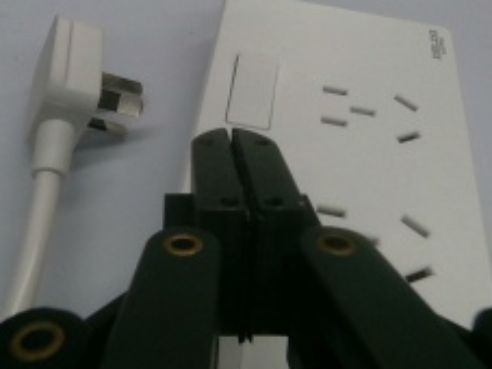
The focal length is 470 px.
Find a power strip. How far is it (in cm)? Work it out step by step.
Pixel: (334, 79)
Edge pixels: (223, 10), (478, 198)
Apparent size = sqrt((478 - 223)^2 + (198 - 10)^2) = 317 px
True size ≈ 10.2 cm
Depth = focal length * true size / apparent size = 470 * 10.2 / 317 = 15.1 cm
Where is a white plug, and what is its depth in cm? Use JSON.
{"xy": [76, 90], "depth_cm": 13.9}
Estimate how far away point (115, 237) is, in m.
0.149
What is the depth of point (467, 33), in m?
0.208
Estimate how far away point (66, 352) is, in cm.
5.4
